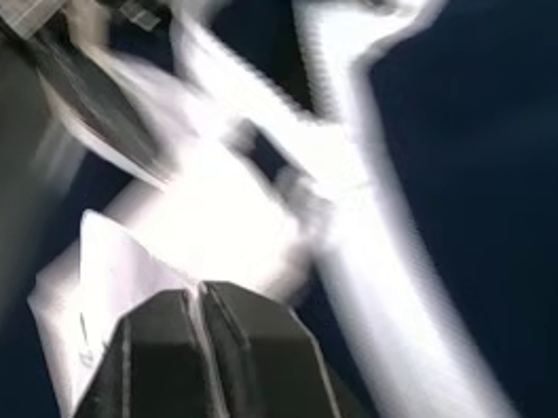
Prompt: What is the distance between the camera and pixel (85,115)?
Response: 0.251 meters

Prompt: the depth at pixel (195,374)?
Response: 0.072 meters

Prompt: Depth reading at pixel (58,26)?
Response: 0.266 meters

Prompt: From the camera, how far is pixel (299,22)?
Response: 0.264 meters

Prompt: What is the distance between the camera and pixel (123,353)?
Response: 0.075 meters

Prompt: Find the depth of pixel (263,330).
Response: 0.078 meters

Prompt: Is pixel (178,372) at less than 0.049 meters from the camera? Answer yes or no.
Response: No

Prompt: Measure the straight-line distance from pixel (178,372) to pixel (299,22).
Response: 0.206 meters

